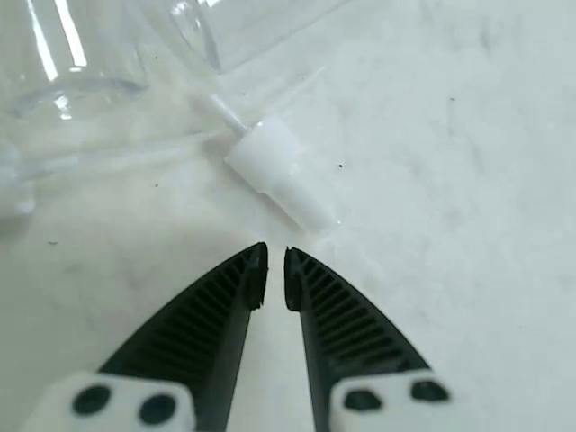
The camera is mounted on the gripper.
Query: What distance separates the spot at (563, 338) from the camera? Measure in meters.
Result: Approximately 0.182 m.
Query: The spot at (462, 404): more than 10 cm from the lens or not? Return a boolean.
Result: False
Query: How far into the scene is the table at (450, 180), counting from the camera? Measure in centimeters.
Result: Roughly 16.9 cm.
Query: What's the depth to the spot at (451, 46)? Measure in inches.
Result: Around 6.8 in.
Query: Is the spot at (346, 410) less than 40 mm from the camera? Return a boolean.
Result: False
